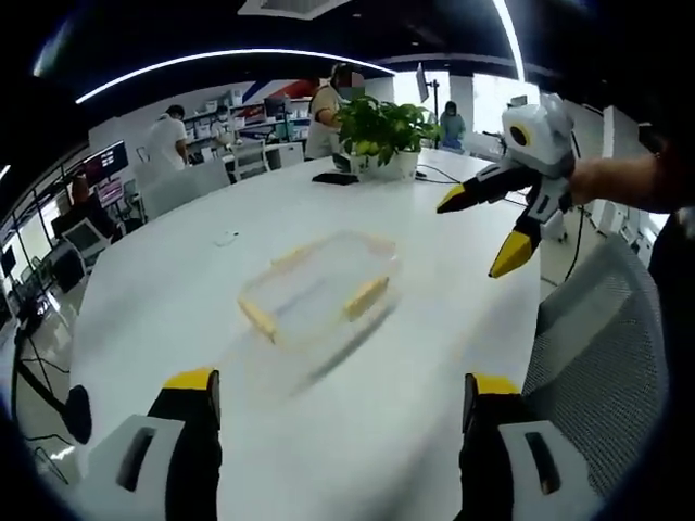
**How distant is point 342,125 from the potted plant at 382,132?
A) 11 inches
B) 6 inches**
B

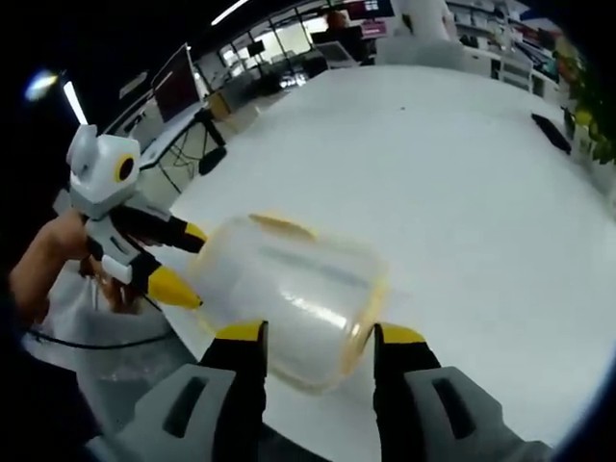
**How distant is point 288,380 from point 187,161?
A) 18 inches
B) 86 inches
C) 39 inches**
C

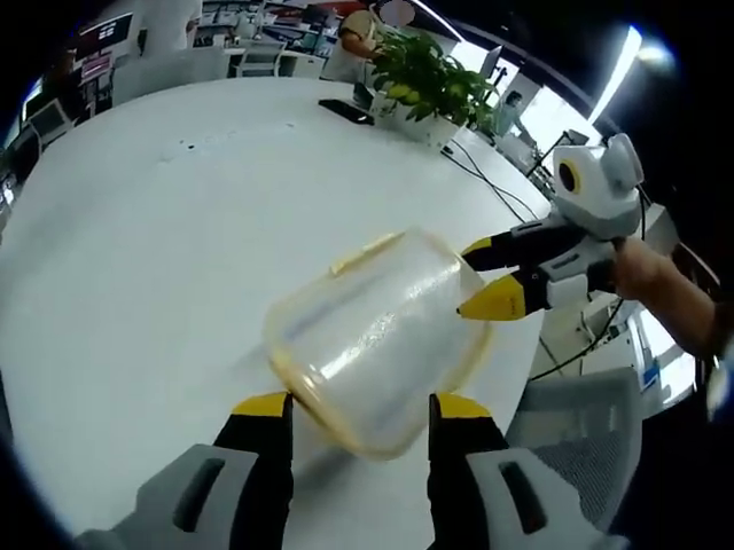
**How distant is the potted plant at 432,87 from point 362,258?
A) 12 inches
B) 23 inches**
B

